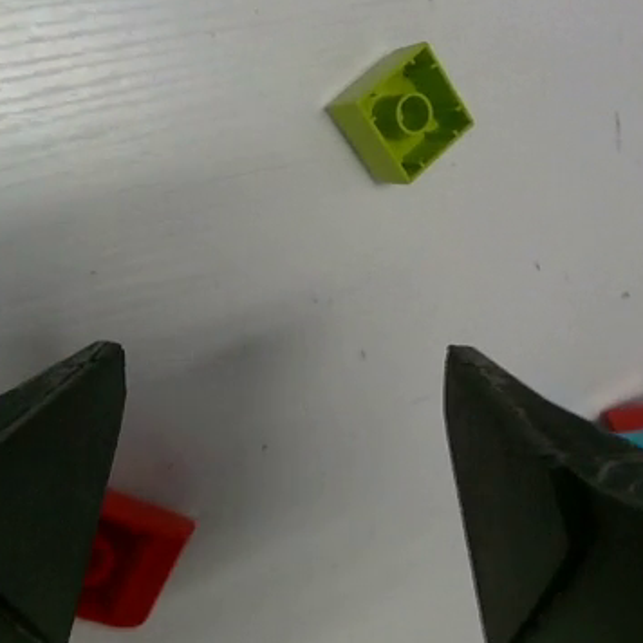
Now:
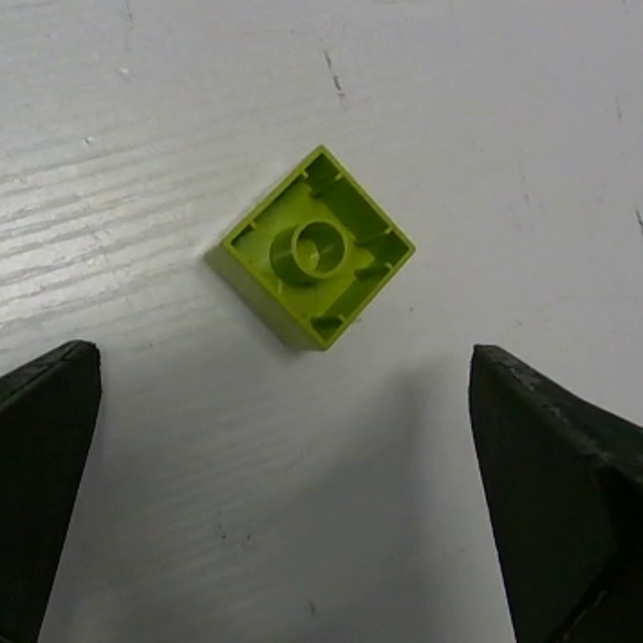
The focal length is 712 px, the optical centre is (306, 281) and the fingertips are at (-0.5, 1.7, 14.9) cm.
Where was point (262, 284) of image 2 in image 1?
[375, 134]
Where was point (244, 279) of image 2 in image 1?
[358, 128]
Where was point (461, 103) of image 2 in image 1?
[513, 15]
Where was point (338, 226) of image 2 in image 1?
[426, 100]
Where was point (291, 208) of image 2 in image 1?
[395, 82]
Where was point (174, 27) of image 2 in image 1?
out of view
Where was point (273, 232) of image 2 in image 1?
[379, 97]
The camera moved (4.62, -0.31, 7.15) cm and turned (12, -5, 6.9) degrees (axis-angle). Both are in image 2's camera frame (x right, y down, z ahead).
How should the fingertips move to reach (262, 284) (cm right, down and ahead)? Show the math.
Same point in image 1: (375, 134)
Lens distortion: small
With the camera's turn undone = (375, 134) rotated by (-12, 5, -6.9) degrees = (427, 273)
Shift in x = 427 - 262 = 165 px
Pixels from centre = 427 - 306 = 121 px
Depth = (focal length * move right - pixels from centre * move ahead) / shift = (712 * 4.62 - 121 * 7.15) / 165 = (3289.44 - 865.15) / 165 = 2424.29 / 165 = 14.7 cm
Right of the camera = (x - centre x) * depth / focal length = (262 - 306) * 14.7 / 712 = -0.9 cm
Down from the camera = (y - centre y) * depth / focal length = (284 - 281) * 14.7 / 712 = 0.1 cm
From the fingertips = (right, down, depth) - fingertips = (-0.9, 0.1, 14.7) - (-0.5, 1.7, 14.9) = (-0.4, -1.6, -0.2) cm
Between the fingers? maybe
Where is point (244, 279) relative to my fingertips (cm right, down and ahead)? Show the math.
Same point in image 1: (358, 128)
Lens distortion: small
With the camera's turn undone = (358, 128) rotated by (-12, 5, -6.9) degrees = (409, 270)
Shift in x = 409 - 244 = 165 px
Pixels from centre = 409 - 306 = 103 px
Depth = (focal length * move right - pixels from centre * move ahead) / shift = (712 * 4.62 - 103 * 7.15) / 165 = (3289.44 - 736.45) / 165 = 2552.99 / 165 = 15.5 cm
Right of the camera = (x - centre x) * depth / focal length = (244 - 306) * 15.5 / 712 = -1.3 cm
Down from the camera = (y - centre y) * depth / focal length = (279 - 281) * 15.5 / 712 = 0.0 cm
From the fingertips = (right, down, depth) - fingertips = (-1.3, 0.0, 15.5) - (-0.5, 1.7, 14.9) = (-0.8, -1.7, 0.6) cm
Between the fingers? no
